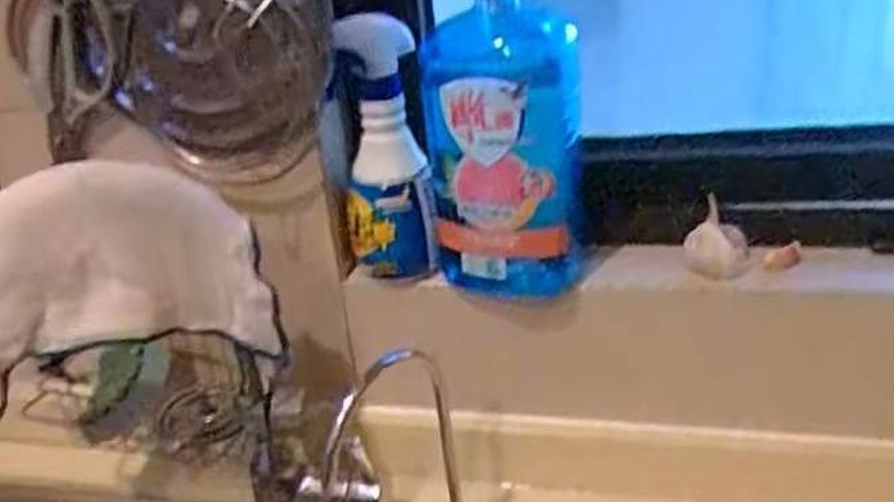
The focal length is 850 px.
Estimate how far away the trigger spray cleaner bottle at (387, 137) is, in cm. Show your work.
Edge pixels: (370, 13), (397, 279)
True size ≈ 20.4 cm
Size in pixels = √((397 − 370)² + (279 − 13)²) = 267 px
Distance from the camera = focal length × true size ÷ size in pixels = 850 × 20.4 ÷ 267 = 64.9 cm
